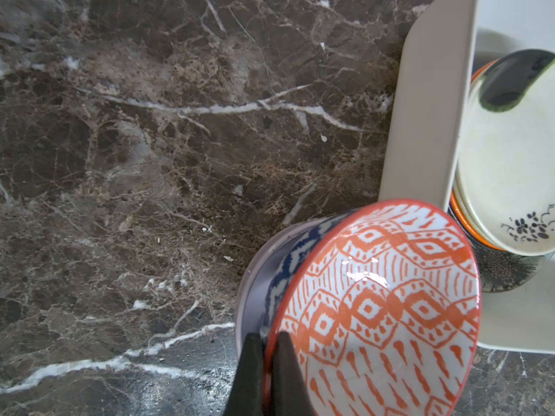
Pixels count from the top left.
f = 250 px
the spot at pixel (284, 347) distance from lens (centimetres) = 8.4
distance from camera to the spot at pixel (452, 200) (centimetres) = 20.1
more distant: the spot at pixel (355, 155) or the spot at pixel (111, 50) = spot at pixel (355, 155)
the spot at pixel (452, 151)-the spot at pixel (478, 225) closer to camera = spot at pixel (452, 151)
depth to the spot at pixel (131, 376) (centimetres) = 17.2
